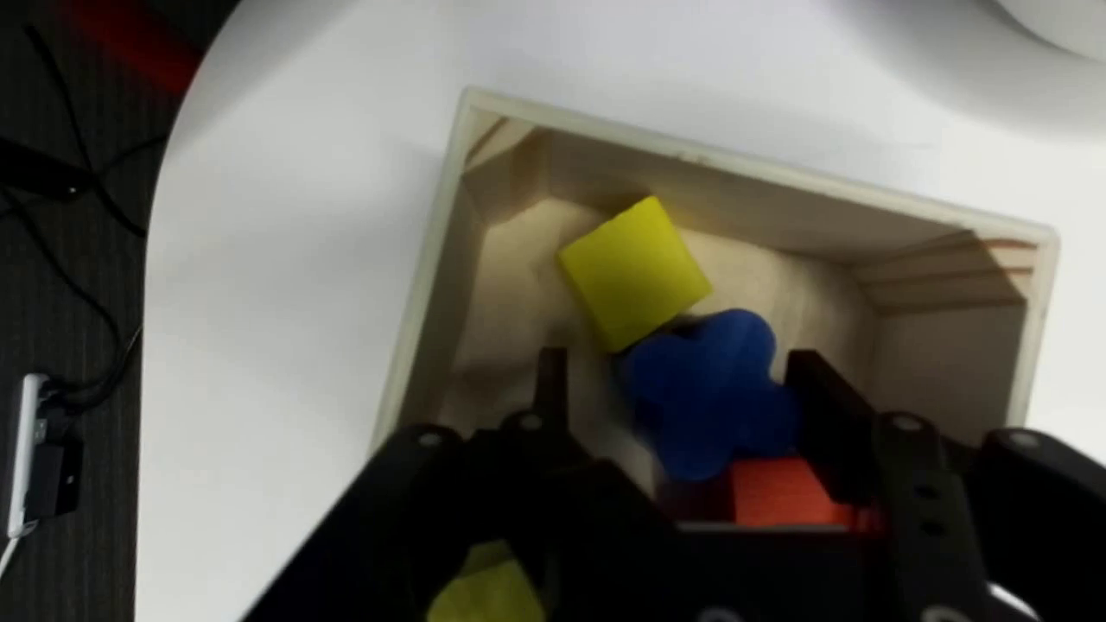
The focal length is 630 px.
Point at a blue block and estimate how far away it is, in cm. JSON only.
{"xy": [705, 389], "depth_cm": 15.3}
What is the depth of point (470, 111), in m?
0.130
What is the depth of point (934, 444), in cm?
11.7
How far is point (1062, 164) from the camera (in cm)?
19.8
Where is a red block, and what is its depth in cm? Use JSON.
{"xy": [785, 491], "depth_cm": 15.3}
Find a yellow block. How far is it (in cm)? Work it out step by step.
Pixel: (634, 271)
Edges: (581, 306), (684, 242)
Apparent size = √((684 − 581)² + (306 − 242)²) = 121 px
Physical size ≈ 3.1 cm
Distance from the camera = focal length × physical size / apparent size = 630 × 3.1 / 121 = 16.1 cm
